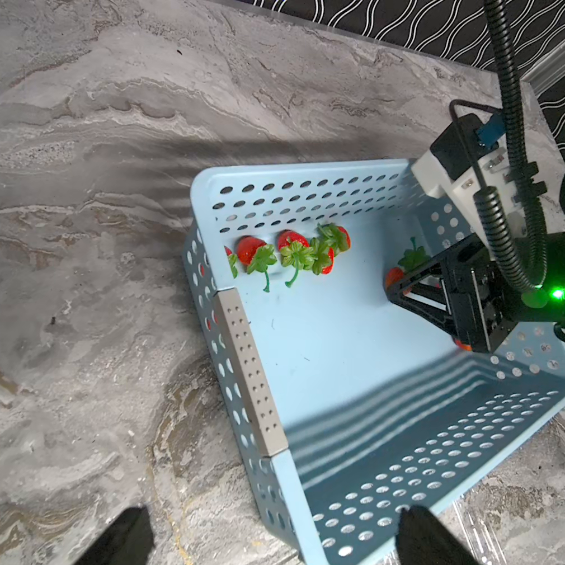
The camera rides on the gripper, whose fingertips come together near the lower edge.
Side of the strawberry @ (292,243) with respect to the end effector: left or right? right
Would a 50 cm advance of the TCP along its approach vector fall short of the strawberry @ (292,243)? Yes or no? No.
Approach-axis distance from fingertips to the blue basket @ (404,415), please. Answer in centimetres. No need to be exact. 20
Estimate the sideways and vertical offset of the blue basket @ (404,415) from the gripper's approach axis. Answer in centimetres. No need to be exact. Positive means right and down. (+11, +13)
